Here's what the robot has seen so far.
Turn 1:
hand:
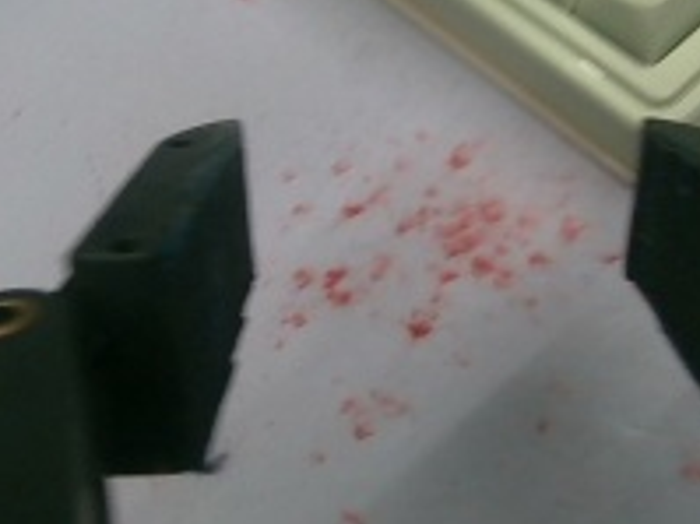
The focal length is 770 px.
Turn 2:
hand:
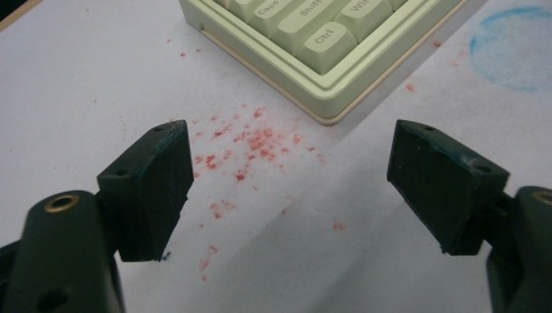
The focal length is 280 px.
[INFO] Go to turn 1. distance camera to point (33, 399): 6.8 centimeters.
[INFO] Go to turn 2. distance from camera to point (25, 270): 5.2 centimeters.
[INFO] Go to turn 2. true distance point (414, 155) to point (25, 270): 10.7 centimeters.
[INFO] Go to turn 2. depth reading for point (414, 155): 9.8 centimeters.
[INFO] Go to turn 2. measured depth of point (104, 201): 7.3 centimeters.
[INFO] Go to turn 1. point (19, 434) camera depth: 6.4 centimeters.
